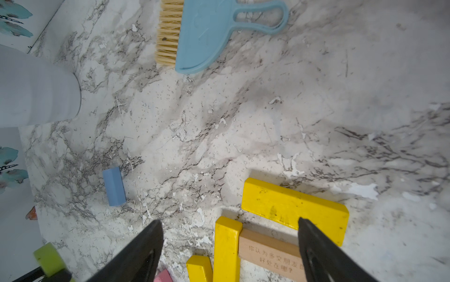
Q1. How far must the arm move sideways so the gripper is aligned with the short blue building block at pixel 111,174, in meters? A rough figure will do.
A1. Estimate: 0.20m left.

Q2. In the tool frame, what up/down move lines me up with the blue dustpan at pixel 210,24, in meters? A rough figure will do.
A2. Go 0.12m up.

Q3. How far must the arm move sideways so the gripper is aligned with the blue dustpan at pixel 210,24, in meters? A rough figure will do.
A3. Estimate: 0.02m left.

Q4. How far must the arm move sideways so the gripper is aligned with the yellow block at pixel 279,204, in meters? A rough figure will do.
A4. Estimate: 0.05m right.

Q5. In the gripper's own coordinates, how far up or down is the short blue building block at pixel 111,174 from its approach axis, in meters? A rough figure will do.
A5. Move the gripper 0.08m down.

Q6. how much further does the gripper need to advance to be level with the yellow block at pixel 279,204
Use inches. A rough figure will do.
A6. 2in forward.

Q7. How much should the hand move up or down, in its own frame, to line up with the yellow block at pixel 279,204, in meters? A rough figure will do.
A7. Go 0.03m down.

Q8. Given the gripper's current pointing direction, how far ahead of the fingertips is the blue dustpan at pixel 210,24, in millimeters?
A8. 148mm from the fingertips.

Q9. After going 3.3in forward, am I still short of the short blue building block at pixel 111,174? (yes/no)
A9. Yes

